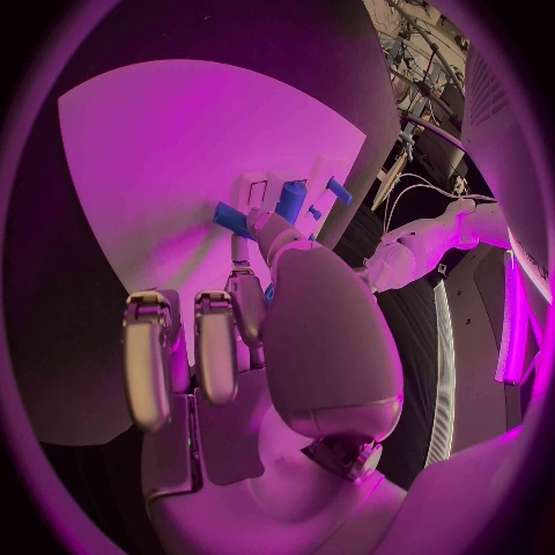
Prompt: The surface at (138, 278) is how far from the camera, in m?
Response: Approximately 0.095 metres.

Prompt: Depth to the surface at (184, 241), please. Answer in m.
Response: Depth: 0.114 metres.

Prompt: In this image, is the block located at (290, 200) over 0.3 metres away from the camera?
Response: No.

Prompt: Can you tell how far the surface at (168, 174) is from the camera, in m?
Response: Roughly 0.074 metres.

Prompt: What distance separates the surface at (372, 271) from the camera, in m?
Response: I'd say 0.316 metres.

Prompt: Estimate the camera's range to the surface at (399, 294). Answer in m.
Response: It's 1.377 metres away.

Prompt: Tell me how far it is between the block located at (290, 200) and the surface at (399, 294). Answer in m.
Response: That's roughly 1.862 metres.

